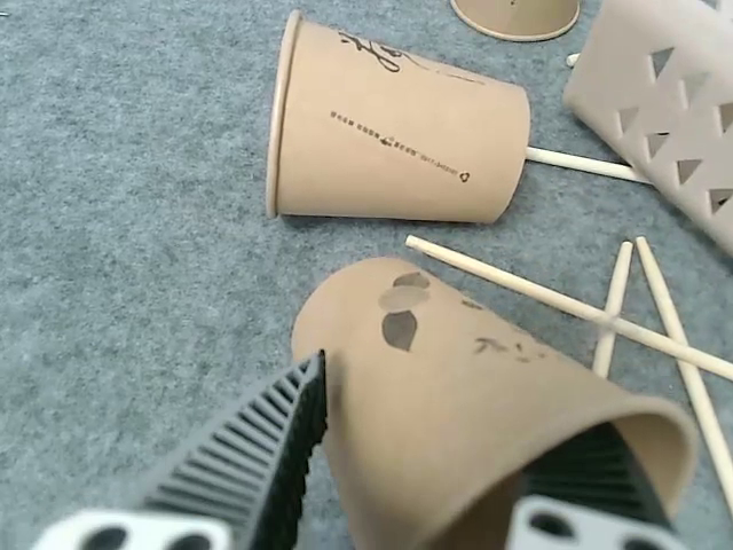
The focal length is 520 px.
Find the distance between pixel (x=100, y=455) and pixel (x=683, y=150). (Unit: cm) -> I'd say 24.3 cm.
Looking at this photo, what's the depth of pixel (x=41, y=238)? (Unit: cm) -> Its depth is about 21.2 cm.
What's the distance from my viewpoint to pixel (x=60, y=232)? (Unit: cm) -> 21.4 cm or so.
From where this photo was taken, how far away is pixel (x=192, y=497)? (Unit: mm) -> 82 mm, roughly.
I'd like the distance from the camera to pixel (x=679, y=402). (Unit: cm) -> About 18.7 cm from the camera.
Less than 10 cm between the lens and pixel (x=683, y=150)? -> No
